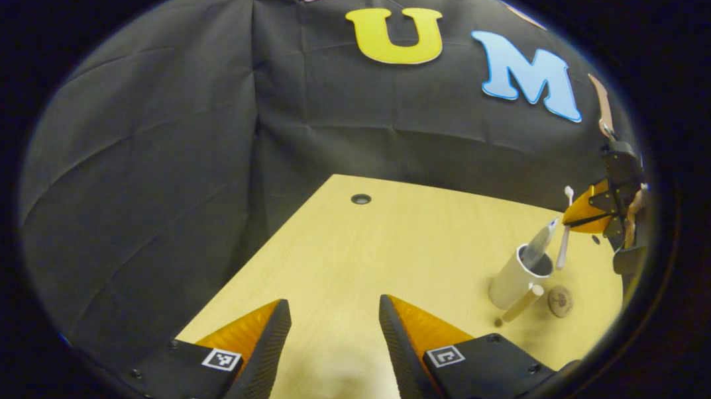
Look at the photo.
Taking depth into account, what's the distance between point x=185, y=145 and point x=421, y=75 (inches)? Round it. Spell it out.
Thirty-two inches.
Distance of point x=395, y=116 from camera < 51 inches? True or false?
True.
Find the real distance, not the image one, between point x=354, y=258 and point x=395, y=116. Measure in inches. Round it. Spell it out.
Twenty-two inches.
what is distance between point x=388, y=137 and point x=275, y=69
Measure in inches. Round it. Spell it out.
Twenty-three inches.
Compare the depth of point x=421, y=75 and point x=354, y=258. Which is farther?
Point x=421, y=75.
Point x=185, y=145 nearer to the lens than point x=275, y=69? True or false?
True.
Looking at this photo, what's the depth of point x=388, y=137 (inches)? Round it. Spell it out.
Twenty-nine inches.
